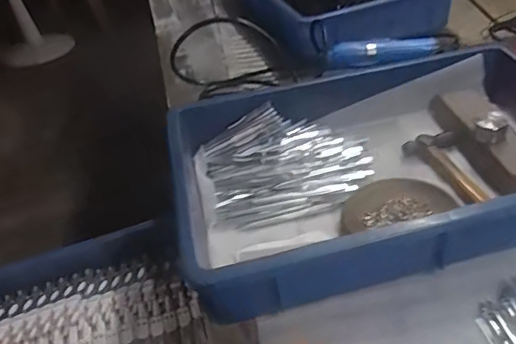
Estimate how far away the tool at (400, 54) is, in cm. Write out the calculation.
Edge pixels: (326, 57), (458, 47)
Physical size across the view ≈ 20.1 cm
Size in pixels = √((458 - 326)² + (57 - 47)²) = 132 px
Focal length ≈ 510 px
Distance from the camera = focal length × physical size / size in pixels = 510 × 20.1 / 132 = 77.7 cm
